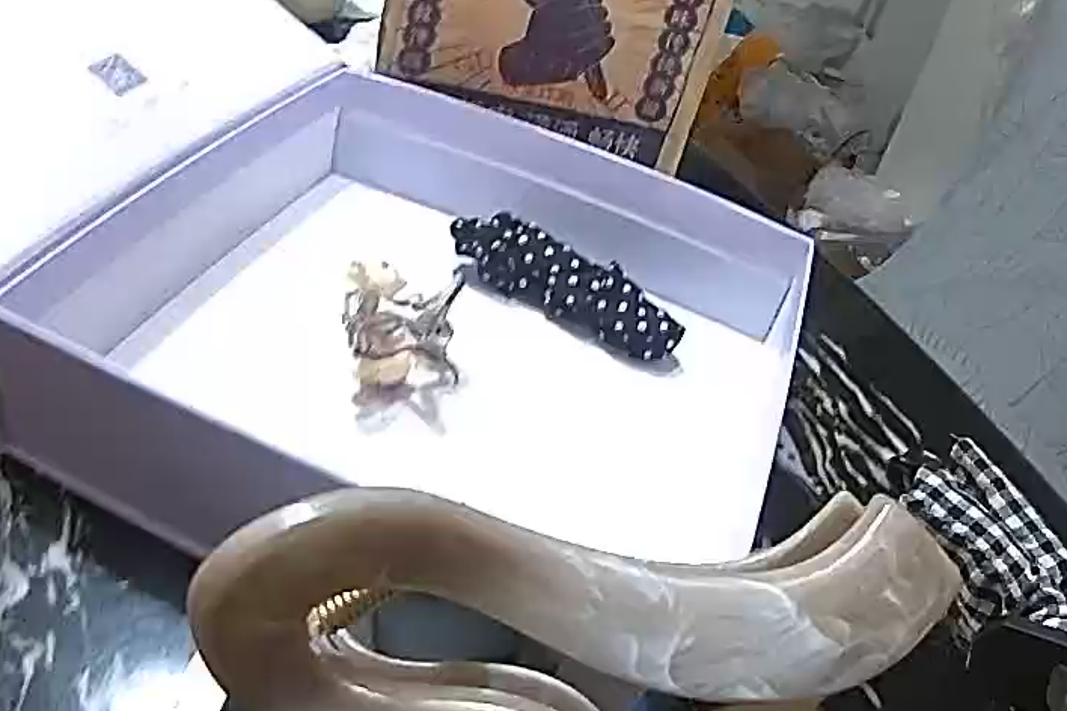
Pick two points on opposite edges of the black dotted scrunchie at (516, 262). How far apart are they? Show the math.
Physical size ~ 10.1 cm
Edge pixels: (452, 228), (679, 342)
Size in pixels = sqrt((679 - 452)**2 + (342 - 228)**2) = 254 px
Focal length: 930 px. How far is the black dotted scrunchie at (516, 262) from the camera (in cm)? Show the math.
Depth = focal length * physical size / size in pixels = 930 * 10.1 / 254 = 37.0 cm
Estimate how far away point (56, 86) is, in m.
0.287
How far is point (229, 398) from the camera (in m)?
0.306
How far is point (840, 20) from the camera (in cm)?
196.6
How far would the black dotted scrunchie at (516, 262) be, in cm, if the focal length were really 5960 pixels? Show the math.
Depth = focal length * physical size / size in pixels = 5960 * 10.1 / 254 = 237.0 cm
